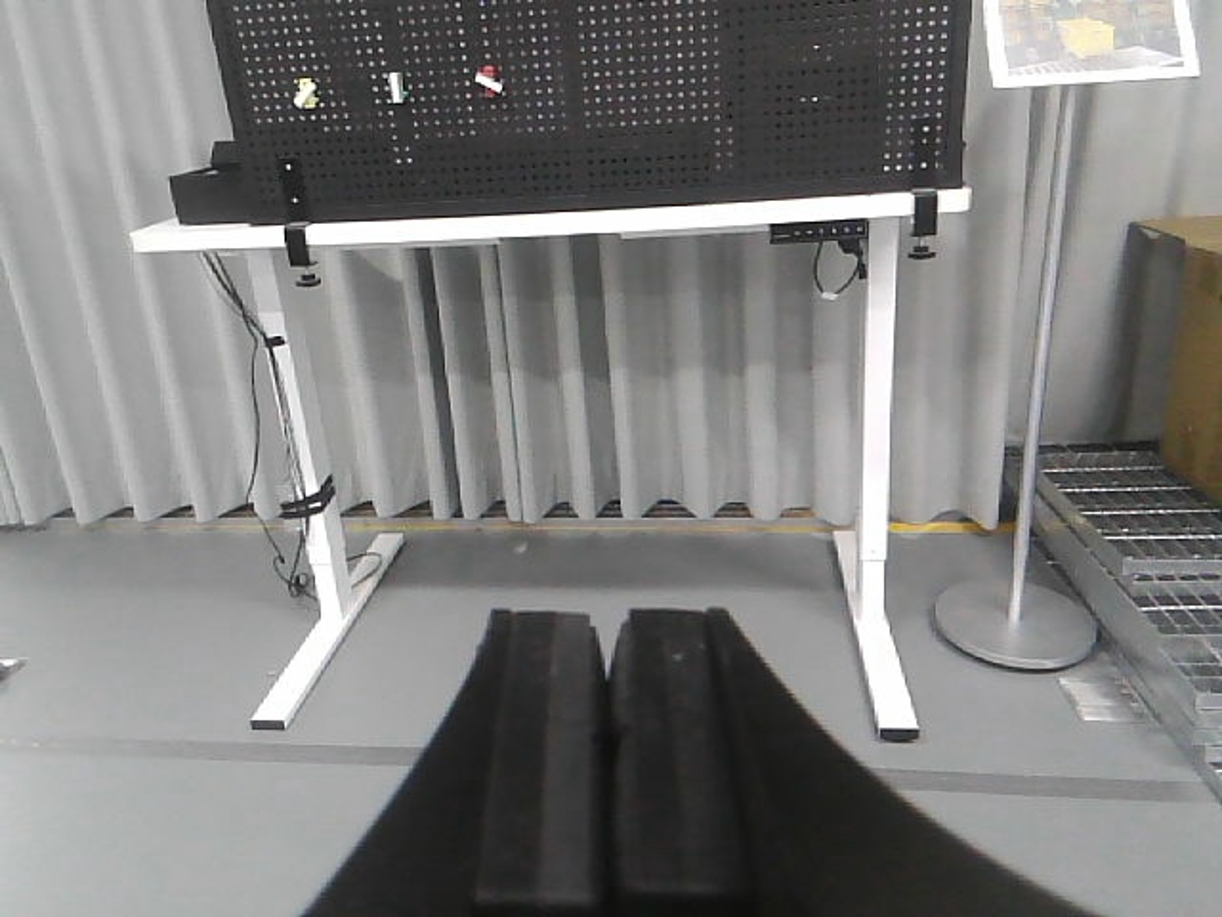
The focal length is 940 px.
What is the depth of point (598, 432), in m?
2.187
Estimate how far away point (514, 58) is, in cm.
125.1
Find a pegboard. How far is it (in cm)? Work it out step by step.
Pixel: (575, 115)
Endpoints: (228, 112), (963, 112)
Apparent size = 963 - 228 = 735 px
True size ≈ 98.3 cm
Depth = focal length * true size / apparent size = 940 * 98.3 / 735 = 125.7 cm
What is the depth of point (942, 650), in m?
1.717
